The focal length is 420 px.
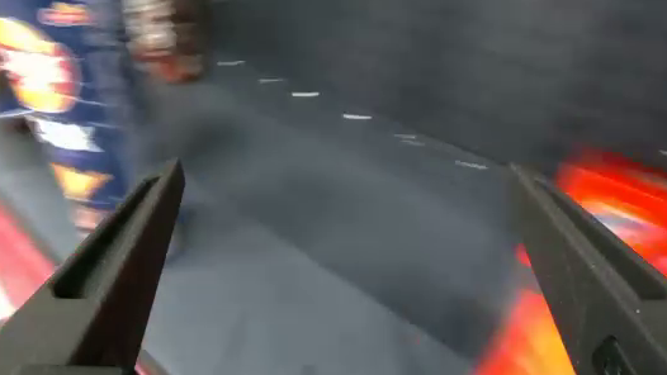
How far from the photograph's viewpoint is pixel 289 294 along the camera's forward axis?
1.039 ft

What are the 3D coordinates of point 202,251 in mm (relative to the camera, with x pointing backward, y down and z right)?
(-342, 53, -109)

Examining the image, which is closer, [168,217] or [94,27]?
[168,217]

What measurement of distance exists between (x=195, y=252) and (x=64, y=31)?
197 millimetres

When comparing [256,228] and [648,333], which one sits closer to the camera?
[648,333]

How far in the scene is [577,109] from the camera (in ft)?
1.028

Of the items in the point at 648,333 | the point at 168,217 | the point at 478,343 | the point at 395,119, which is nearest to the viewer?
the point at 648,333

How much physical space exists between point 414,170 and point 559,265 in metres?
0.325

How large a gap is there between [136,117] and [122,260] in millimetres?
194

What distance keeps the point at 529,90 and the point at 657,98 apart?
0.259 ft

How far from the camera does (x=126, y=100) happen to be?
235 millimetres

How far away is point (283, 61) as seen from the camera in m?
0.470

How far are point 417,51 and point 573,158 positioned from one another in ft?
0.506

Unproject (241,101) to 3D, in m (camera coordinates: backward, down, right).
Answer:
(-0.542, -0.113, -0.121)

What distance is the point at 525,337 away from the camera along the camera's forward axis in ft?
0.614

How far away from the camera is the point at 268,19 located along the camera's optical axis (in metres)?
0.461

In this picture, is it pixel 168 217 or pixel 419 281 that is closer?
pixel 168 217

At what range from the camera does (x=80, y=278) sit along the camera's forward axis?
7.9 cm

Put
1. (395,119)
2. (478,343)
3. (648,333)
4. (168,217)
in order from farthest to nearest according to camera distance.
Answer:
(395,119) > (478,343) > (168,217) > (648,333)

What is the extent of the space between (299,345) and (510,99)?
25.0 centimetres

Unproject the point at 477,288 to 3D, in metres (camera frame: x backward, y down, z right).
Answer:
(-0.344, 0.083, 0.118)

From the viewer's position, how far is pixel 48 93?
21.1 centimetres

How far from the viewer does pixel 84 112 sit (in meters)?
0.222
